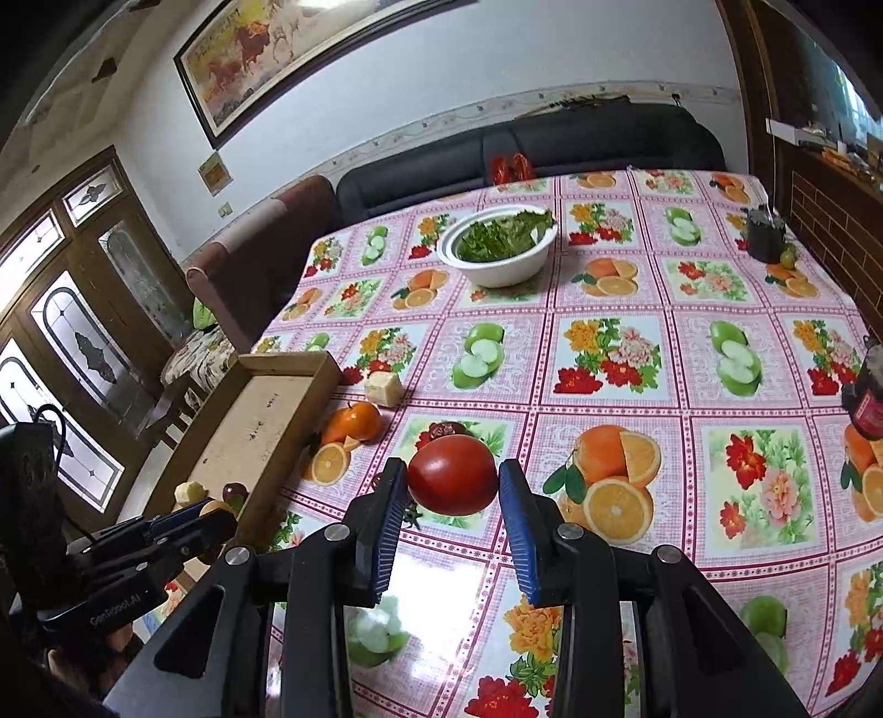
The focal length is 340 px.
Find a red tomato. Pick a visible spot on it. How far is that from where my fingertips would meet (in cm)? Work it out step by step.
Where the fingertips would meet: pixel (453, 474), depth ≈ 12.9 cm
Red tomato: pixel (452, 474), depth ≈ 11.7 cm
Forward = object depth - fingertip depth = 11.7 - 12.9 = -1.2 cm
Right of the fingertips ≈ 0.0 cm
Down from the fingertips ≈ -0.3 cm
Straight-line distance = √(forward² + right² + down²) = √((-1.2)² + 0.0² + (-0.3)²) = 1.2 cm
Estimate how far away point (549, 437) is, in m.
0.25
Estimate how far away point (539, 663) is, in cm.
13.9
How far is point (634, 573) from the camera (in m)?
0.07
